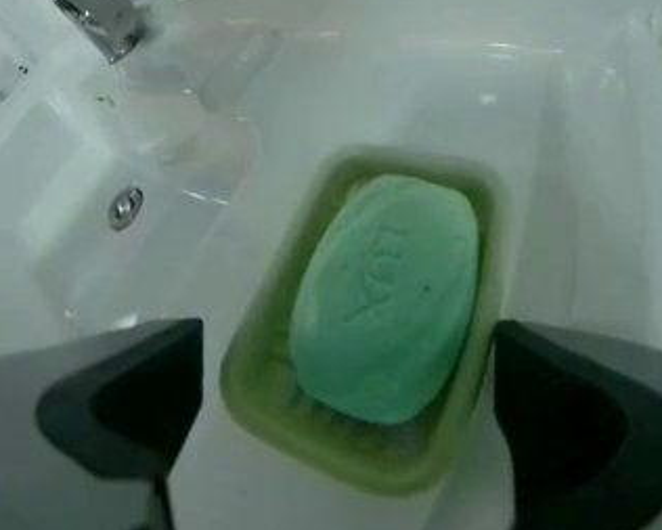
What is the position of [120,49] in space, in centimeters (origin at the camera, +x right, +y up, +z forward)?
(-26.4, 24.3, 28.2)

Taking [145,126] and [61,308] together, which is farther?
[61,308]

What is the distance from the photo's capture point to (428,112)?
14.5 centimetres

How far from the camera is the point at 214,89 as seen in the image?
0.672 ft

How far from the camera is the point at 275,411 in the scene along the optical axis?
116mm

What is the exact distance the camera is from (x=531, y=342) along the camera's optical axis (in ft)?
0.231

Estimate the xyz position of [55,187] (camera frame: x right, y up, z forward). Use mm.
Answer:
(-522, 111, 481)

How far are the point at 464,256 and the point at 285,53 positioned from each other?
200mm

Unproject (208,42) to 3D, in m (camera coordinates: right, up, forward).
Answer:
(-0.115, 0.192, 0.226)

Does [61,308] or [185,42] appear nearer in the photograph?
[185,42]

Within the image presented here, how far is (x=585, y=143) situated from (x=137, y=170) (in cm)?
50.3

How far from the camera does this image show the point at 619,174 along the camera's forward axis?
0.100 metres

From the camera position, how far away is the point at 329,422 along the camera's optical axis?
109 millimetres

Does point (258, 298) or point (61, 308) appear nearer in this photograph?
point (258, 298)

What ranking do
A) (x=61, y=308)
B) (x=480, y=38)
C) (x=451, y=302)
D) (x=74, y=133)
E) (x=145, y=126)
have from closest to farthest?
(x=451, y=302) → (x=480, y=38) → (x=145, y=126) → (x=61, y=308) → (x=74, y=133)

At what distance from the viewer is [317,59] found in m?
0.187

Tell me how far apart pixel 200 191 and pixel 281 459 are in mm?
295

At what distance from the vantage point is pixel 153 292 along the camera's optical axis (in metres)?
0.328

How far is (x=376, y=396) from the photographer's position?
96 millimetres

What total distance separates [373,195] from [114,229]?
0.420m

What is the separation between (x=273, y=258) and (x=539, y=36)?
19.3cm

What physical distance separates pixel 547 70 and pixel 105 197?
1.798ft

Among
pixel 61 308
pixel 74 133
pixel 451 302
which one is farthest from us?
pixel 74 133
